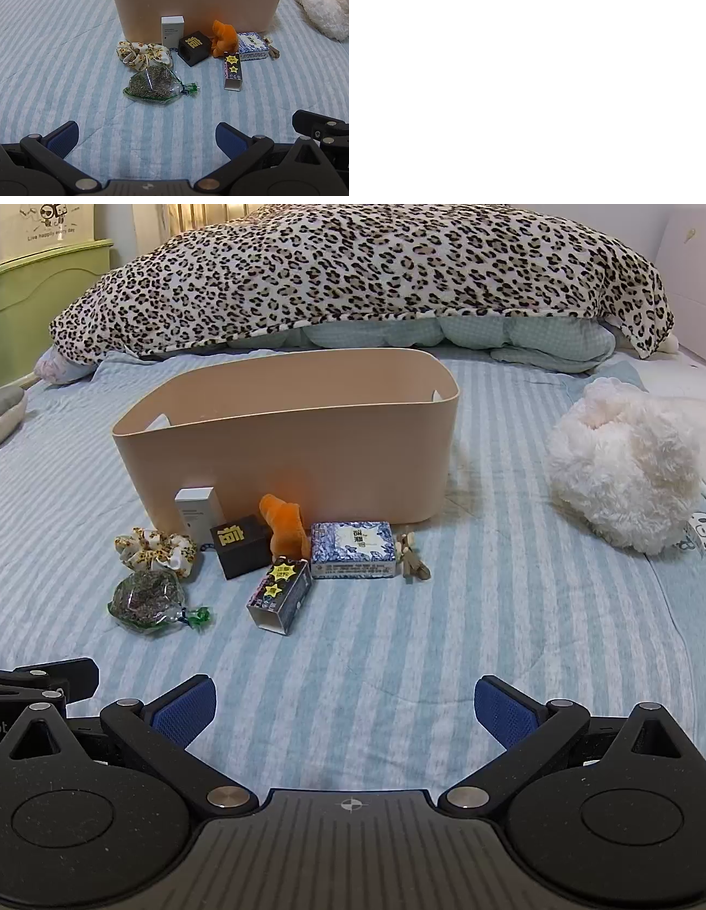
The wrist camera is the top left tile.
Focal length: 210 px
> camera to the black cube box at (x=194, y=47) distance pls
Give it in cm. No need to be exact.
29 cm
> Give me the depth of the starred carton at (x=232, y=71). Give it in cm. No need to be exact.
26 cm
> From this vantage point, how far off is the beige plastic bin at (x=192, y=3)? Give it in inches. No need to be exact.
11 in
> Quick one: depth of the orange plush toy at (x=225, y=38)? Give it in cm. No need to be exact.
28 cm
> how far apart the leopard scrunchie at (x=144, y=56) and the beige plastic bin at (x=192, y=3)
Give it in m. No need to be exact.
0.10 m
